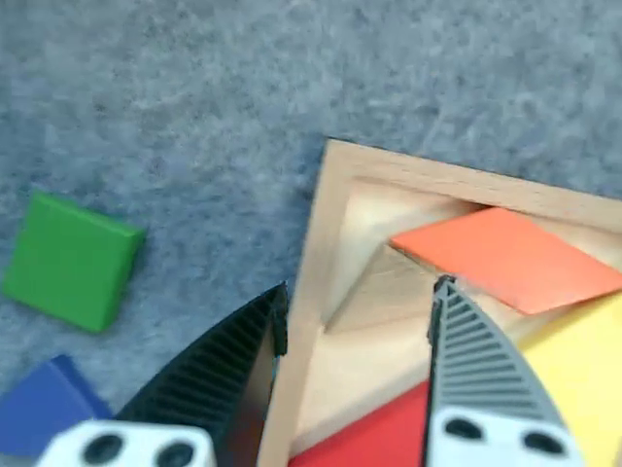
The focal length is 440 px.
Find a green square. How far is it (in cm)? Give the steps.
Pixel: (71, 273)
Endpoints: (51, 315), (91, 210)
Apparent size = √((91 − 51)² + (315 − 210)²) = 112 px
Real size ≈ 3.6 cm
Depth = focal length × real size ÷ apparent size = 440 × 3.6 ÷ 112 = 14.1 cm
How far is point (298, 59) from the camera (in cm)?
14.1
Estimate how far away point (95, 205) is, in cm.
14.6
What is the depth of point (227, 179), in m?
0.144
